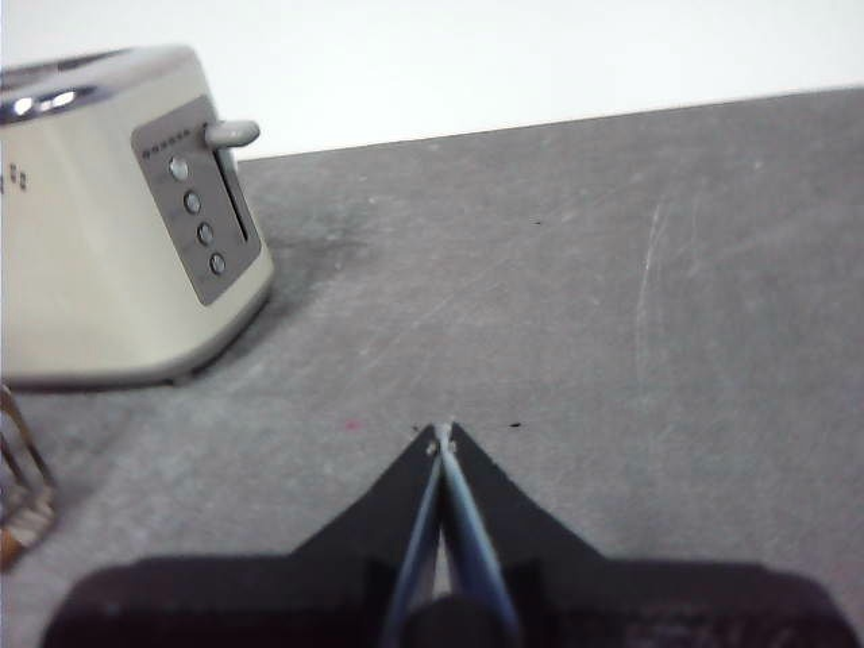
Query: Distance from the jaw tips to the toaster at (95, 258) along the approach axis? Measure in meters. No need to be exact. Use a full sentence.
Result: The axial distance from the jaws to the toaster at (95, 258) is 0.22 m.
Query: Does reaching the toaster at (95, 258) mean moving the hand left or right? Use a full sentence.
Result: Relative to my fingers, the toaster at (95, 258) is on my left.
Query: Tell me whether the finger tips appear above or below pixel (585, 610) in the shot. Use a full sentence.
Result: In the shot, the finger tips are above pixel (585, 610).
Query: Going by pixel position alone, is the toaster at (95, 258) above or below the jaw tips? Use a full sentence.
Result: In the photo, the toaster at (95, 258) is above the jaw tips.
